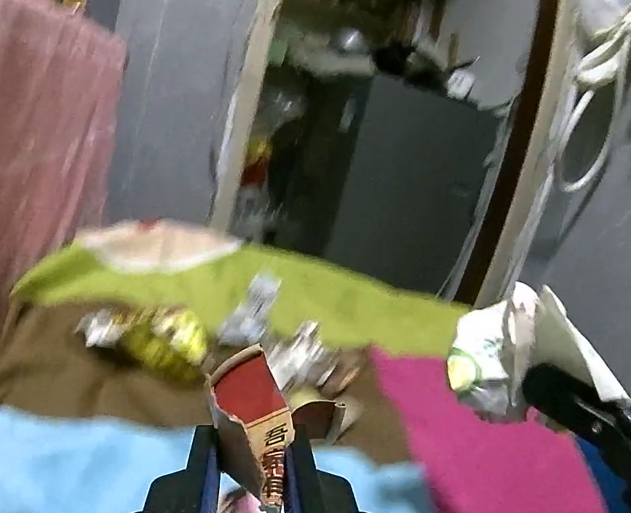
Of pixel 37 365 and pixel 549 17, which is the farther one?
pixel 549 17

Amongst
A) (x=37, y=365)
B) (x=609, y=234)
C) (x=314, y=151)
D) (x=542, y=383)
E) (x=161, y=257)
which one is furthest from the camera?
(x=314, y=151)

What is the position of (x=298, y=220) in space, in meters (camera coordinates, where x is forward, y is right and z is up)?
(1.601, -0.061, 0.131)

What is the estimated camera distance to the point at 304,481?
3.31 inches

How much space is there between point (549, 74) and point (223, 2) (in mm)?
781

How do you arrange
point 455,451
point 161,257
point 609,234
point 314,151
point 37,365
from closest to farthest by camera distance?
point 37,365, point 455,451, point 161,257, point 609,234, point 314,151

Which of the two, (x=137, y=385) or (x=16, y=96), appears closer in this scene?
(x=137, y=385)

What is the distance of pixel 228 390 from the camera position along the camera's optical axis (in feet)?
0.359

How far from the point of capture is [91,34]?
41.2cm

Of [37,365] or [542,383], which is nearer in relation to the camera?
[542,383]

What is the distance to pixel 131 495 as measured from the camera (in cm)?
16.7

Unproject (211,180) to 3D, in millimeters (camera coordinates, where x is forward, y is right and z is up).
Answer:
(828, -194, 149)

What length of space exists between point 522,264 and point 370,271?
49.0cm

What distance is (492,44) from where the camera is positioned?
1464mm

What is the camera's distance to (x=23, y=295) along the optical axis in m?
0.273

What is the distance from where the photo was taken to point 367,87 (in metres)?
1.204

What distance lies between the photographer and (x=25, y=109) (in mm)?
286

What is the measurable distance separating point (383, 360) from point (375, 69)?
54.21 inches

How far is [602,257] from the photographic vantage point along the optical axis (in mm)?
900

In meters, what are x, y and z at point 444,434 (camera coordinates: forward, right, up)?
(0.283, 0.093, -0.119)

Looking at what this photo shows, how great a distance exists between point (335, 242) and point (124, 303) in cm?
103.6

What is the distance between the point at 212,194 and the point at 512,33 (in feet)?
4.121

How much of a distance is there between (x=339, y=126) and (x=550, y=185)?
2.127 ft
